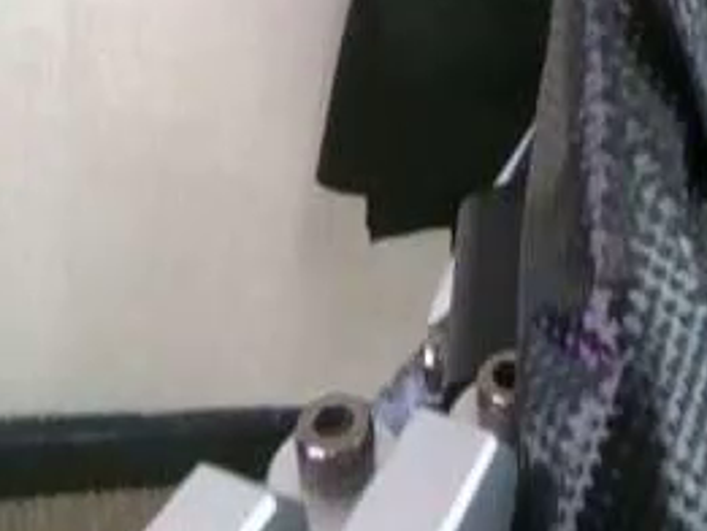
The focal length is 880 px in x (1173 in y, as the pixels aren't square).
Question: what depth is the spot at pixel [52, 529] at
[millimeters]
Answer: approximately 512 mm

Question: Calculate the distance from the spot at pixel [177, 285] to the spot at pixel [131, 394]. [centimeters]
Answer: approximately 6.9 cm

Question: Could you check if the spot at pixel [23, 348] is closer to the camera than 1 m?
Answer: yes

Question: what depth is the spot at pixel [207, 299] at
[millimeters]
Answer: approximately 452 mm

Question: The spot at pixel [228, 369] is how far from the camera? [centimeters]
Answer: approximately 48.7 cm

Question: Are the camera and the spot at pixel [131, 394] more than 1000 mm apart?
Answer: no

